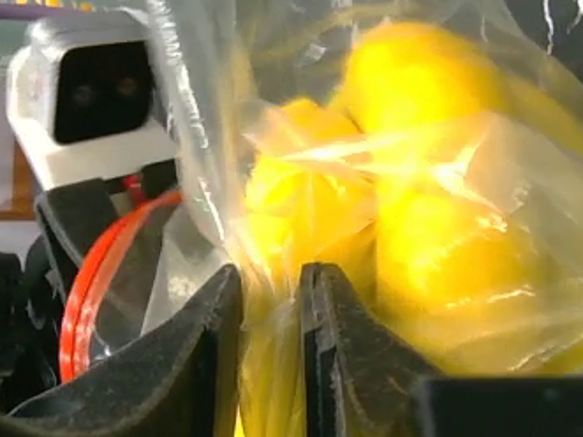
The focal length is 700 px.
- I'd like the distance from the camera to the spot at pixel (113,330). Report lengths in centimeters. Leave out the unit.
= 19.2
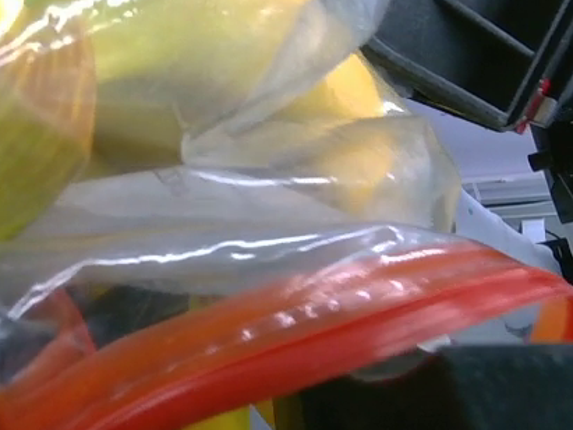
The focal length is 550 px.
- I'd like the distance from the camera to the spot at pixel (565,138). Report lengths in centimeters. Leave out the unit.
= 29.8
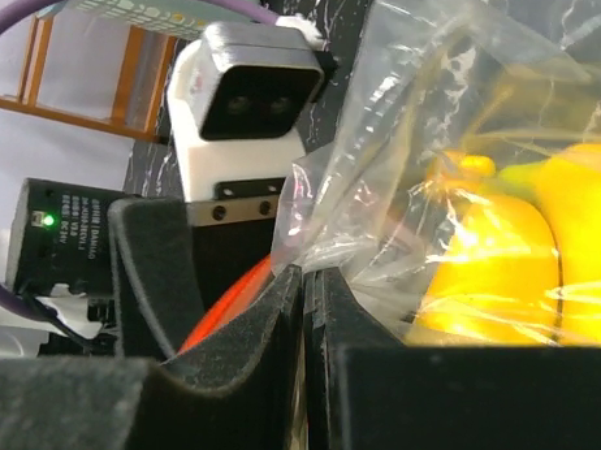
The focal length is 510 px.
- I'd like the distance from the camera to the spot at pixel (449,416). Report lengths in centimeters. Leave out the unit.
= 3.4
